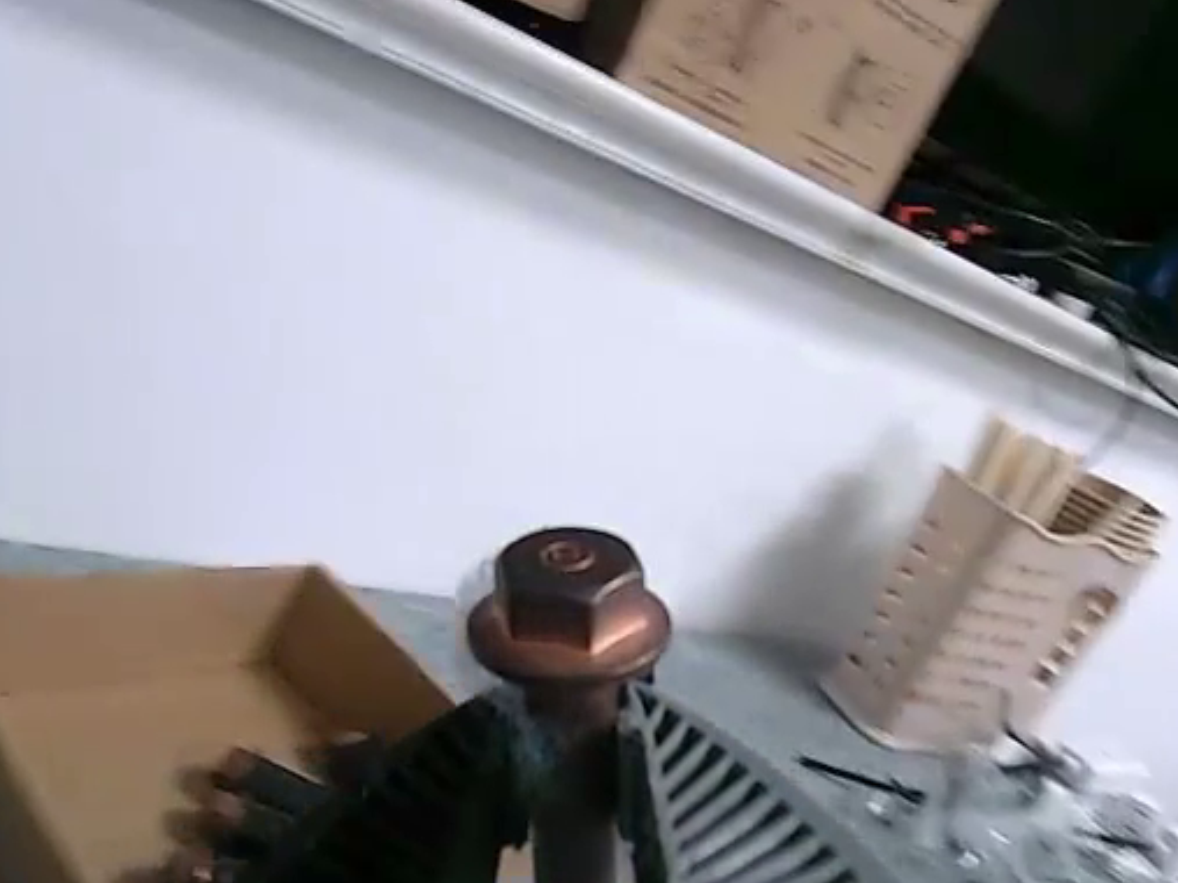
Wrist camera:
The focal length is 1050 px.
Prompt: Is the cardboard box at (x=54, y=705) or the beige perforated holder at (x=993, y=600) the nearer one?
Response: The cardboard box, by the look of it.

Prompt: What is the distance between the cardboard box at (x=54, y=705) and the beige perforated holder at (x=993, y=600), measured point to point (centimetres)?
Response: The distance is about 46.2 centimetres.

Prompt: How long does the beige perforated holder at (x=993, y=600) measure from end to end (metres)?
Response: I'd put the beige perforated holder at (x=993, y=600) at 0.188 metres.

